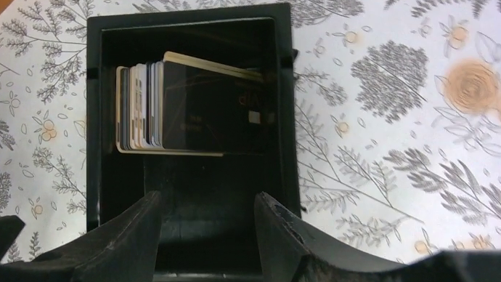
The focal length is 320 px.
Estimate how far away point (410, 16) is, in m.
0.244
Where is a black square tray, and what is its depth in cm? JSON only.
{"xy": [239, 36], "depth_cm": 19.1}
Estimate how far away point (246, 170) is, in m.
0.249
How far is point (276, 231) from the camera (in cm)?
9.9
